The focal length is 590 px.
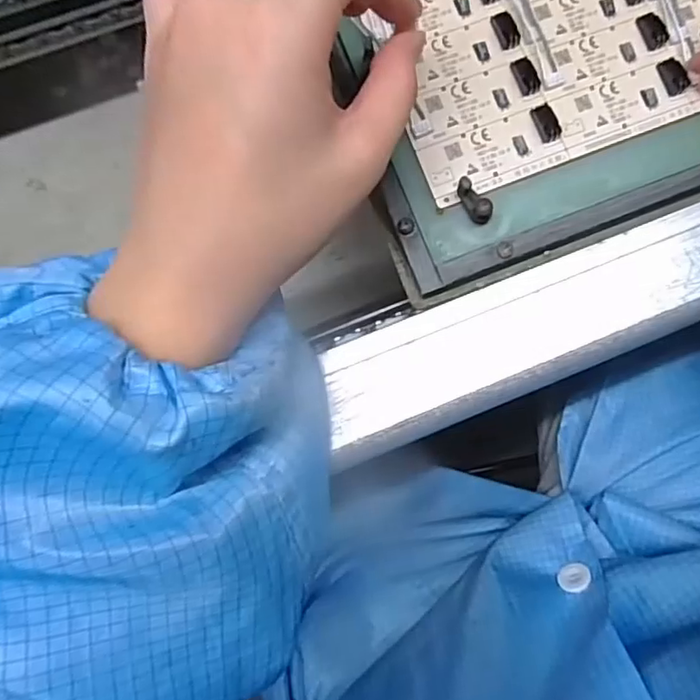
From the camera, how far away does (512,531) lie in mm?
384

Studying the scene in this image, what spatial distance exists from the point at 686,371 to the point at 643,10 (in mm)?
284

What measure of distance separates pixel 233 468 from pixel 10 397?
3.11 inches

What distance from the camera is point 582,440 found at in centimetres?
44.5

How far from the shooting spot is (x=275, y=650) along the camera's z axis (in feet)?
0.773

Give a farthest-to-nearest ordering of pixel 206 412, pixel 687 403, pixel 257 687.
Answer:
pixel 687 403, pixel 257 687, pixel 206 412

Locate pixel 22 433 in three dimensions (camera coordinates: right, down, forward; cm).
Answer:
(-8.2, 2.0, 17.0)

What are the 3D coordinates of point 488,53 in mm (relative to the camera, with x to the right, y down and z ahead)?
(65, -138, 259)

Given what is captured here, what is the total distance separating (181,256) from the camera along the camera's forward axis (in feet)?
0.597

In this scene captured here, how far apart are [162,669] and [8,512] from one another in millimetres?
80

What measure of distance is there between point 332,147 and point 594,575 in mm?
296

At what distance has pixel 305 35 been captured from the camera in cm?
16.1

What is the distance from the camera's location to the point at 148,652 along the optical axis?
21.2 centimetres

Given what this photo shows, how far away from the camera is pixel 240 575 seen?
210 mm

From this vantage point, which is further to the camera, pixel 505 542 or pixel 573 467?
pixel 573 467

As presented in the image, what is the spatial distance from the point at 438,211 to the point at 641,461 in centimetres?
27.6

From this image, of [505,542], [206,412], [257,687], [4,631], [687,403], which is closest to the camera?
[206,412]

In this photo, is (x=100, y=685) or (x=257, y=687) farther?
(x=257, y=687)

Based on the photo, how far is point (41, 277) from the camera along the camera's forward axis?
0.206m

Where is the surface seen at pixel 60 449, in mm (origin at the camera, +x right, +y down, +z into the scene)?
(-77, 26, 180)

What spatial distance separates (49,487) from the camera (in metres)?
0.184

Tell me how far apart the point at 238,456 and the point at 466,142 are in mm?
165
